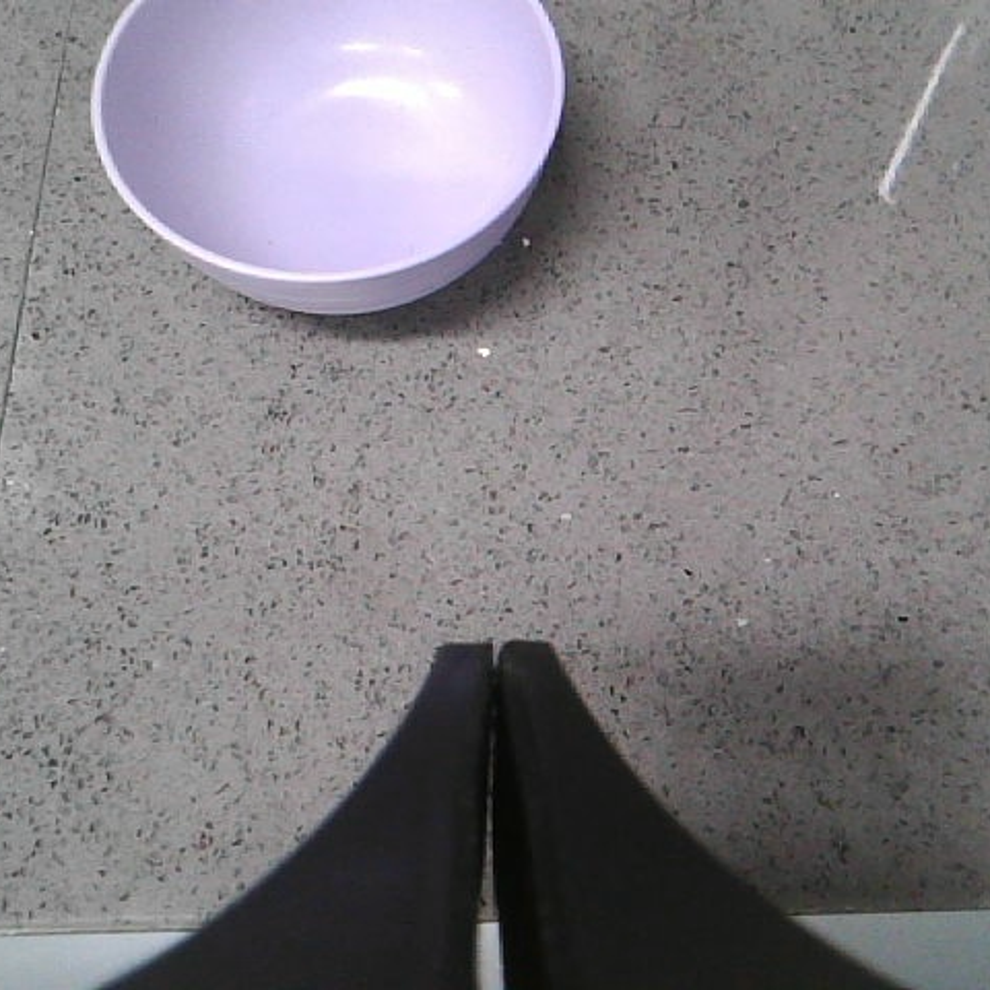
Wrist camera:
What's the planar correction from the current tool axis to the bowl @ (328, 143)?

left: 5.4 cm, then up: 4.7 cm

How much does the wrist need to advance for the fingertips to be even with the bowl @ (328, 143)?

roughly 25.7 cm

